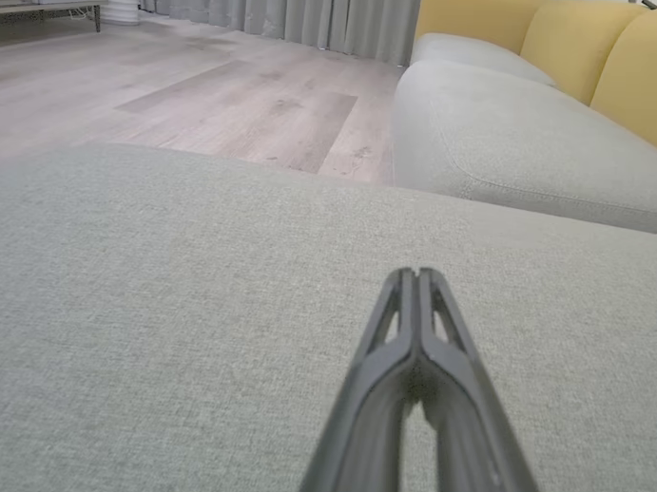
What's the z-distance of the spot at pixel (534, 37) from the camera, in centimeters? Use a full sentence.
From the viewpoint of this photo, the spot at pixel (534, 37) is 228.1 cm away.
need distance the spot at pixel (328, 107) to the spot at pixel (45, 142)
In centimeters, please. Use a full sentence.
A straight line from the spot at pixel (328, 107) to the spot at pixel (45, 142) would be 111.9 cm long.
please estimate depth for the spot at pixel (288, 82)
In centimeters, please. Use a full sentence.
In camera coordinates, the spot at pixel (288, 82) has a depth of 243.2 cm.
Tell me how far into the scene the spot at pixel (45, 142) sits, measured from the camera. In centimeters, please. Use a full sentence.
The camera is separated from the spot at pixel (45, 142) by 136.4 cm.
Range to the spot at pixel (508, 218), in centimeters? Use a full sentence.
The spot at pixel (508, 218) is at a depth of 40.4 cm.
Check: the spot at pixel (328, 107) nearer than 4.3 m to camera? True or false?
True
